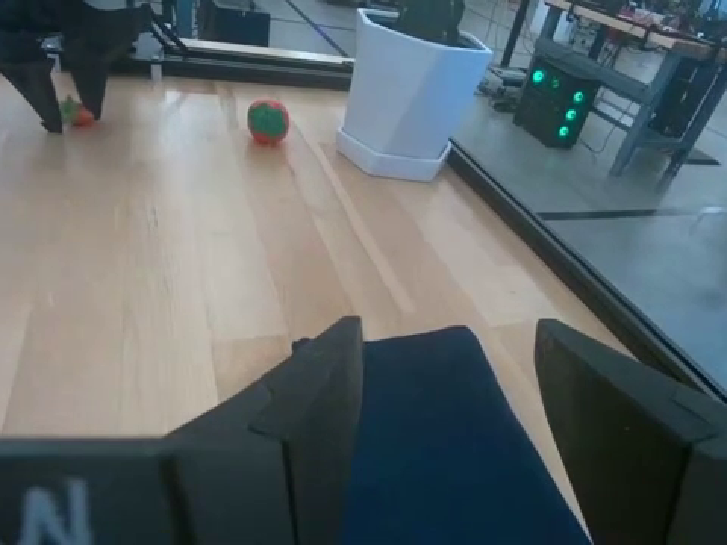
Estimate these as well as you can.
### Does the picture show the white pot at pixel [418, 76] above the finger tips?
yes

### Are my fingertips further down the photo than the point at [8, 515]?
no

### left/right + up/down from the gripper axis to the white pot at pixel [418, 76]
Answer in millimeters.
8 mm right and 64 mm up

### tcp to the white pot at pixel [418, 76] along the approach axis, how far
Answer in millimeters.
396 mm

